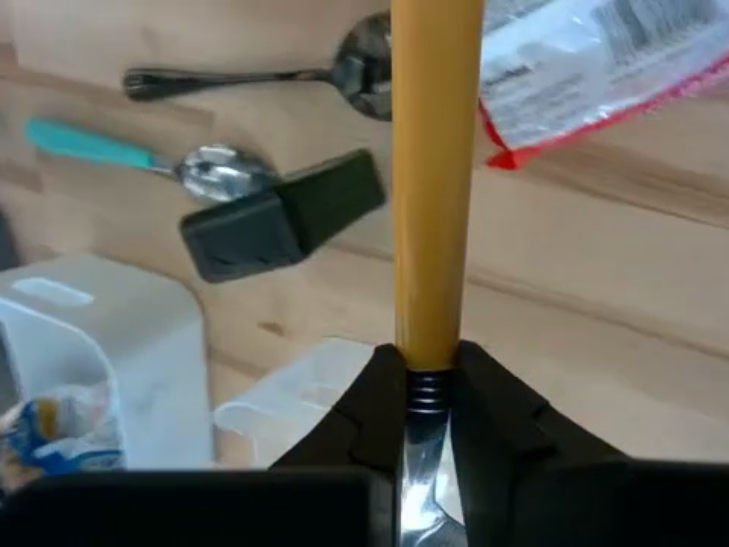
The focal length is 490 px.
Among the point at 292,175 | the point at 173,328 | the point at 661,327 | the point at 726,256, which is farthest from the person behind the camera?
the point at 173,328

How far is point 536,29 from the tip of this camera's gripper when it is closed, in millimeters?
122

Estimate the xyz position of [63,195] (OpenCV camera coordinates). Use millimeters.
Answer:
(-215, -56, 354)

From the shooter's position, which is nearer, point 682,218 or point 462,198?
point 462,198

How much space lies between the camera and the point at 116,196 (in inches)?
13.08

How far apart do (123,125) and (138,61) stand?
4.2 cm

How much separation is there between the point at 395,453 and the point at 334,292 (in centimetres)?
22.8

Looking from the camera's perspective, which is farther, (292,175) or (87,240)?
(87,240)

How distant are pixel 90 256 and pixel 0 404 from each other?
170 mm

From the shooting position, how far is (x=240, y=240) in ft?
0.63

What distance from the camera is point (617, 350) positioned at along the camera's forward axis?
232 mm

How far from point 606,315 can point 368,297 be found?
0.12 m

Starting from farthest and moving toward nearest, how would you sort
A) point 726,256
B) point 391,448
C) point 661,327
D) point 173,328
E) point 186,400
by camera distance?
point 186,400, point 173,328, point 661,327, point 726,256, point 391,448

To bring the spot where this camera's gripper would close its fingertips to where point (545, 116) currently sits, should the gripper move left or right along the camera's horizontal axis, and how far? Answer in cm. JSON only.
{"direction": "right", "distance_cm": 5.2}

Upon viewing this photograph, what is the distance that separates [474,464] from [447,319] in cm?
3.0

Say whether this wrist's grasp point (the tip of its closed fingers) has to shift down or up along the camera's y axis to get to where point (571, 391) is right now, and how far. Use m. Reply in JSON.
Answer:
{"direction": "down", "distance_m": 0.041}

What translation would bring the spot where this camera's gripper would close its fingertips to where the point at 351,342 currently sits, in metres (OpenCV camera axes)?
(-0.020, 0.022, 0.188)

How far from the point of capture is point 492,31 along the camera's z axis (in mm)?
169

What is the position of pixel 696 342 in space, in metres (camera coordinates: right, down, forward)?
(0.150, 0.031, 0.217)

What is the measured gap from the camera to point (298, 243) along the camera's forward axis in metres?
0.18

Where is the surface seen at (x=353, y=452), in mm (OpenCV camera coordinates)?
(-1, 23, 62)

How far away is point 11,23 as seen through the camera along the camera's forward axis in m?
0.31

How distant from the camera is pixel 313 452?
0.203 feet

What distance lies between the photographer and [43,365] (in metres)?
0.38

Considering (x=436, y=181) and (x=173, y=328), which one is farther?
(x=173, y=328)

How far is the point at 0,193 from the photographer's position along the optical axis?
1.259 ft
